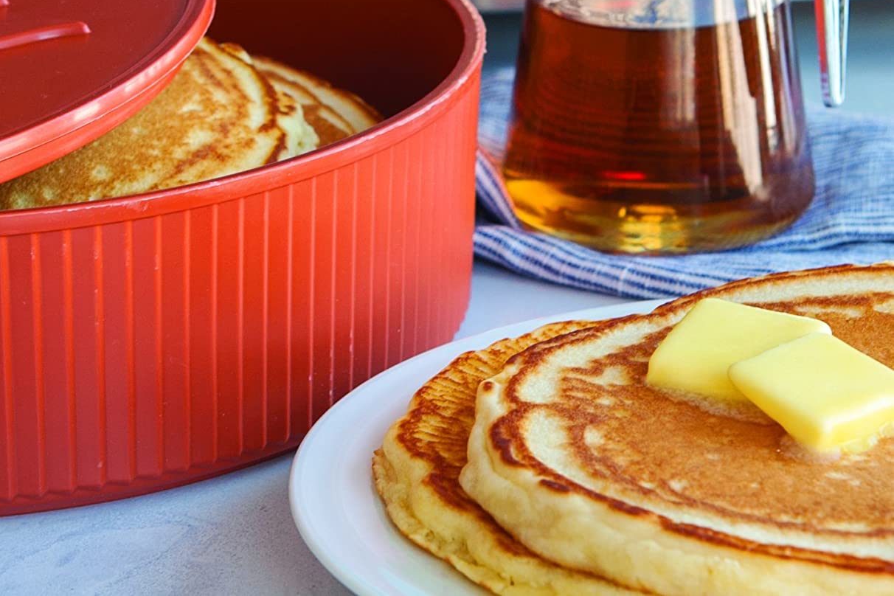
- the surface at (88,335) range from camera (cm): 54.1
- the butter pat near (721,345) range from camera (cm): 53.4
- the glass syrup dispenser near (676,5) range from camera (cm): 66.3
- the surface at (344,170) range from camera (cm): 56.4
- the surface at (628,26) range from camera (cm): 66.3
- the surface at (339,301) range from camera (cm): 57.5
